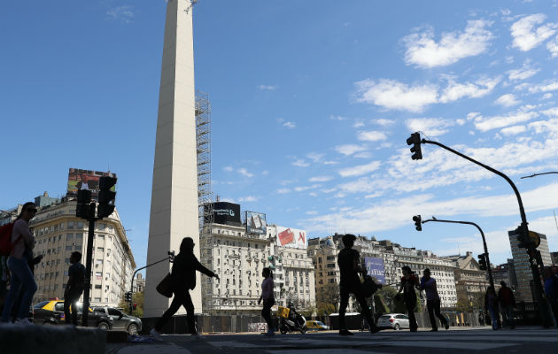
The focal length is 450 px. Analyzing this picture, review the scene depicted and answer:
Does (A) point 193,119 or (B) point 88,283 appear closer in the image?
(B) point 88,283

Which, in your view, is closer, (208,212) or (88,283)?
(88,283)

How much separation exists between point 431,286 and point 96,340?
9955 millimetres

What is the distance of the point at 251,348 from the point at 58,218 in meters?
85.1

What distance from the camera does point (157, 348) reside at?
4852mm

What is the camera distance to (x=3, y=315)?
5684 mm

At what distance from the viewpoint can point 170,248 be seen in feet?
96.5

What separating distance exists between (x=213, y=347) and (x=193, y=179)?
27.5 m

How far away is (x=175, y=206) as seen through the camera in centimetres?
3023

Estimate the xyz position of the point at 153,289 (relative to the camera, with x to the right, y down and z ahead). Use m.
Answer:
(-8.44, 7.60, 30.08)

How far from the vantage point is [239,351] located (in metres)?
4.02

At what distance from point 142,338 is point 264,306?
3.39 metres

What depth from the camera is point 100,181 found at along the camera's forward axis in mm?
8805

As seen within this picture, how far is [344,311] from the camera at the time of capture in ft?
23.0

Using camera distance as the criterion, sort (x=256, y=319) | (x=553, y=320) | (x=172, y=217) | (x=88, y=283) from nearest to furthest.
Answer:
(x=88, y=283) → (x=553, y=320) → (x=172, y=217) → (x=256, y=319)

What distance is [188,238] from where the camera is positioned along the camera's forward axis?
6.75 m

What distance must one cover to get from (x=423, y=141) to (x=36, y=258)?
11.8 metres

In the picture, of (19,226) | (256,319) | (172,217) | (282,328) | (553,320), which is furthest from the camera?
(256,319)

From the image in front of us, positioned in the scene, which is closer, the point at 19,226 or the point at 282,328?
the point at 19,226

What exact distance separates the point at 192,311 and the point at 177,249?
23.5 metres

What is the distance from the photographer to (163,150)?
3183 cm

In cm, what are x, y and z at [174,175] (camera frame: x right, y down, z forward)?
(-719, -9, 3088)

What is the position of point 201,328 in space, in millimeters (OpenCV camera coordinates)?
(-4735, 9281, 27297)
